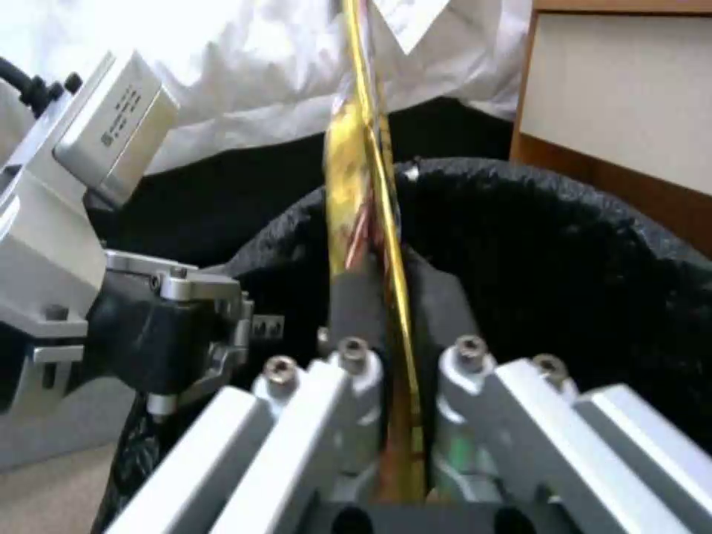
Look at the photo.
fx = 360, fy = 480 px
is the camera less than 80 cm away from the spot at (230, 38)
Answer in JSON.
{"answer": true}
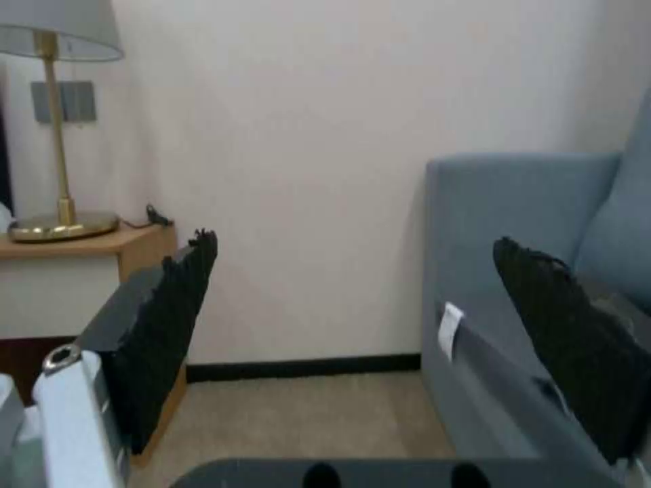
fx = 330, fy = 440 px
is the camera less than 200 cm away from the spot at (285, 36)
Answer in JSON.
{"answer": true}
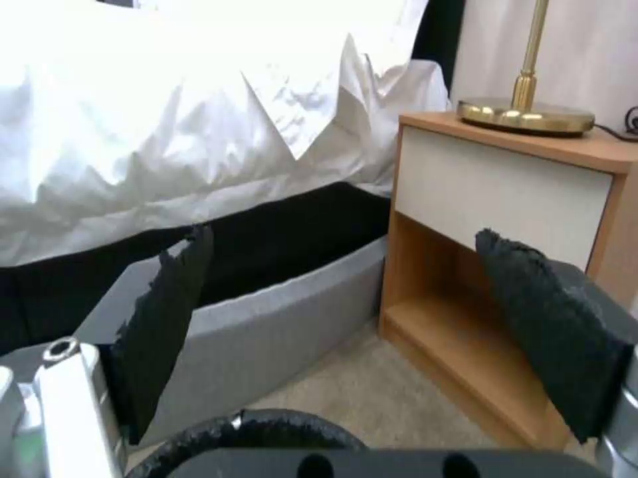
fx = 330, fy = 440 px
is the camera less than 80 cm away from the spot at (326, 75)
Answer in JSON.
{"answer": true}
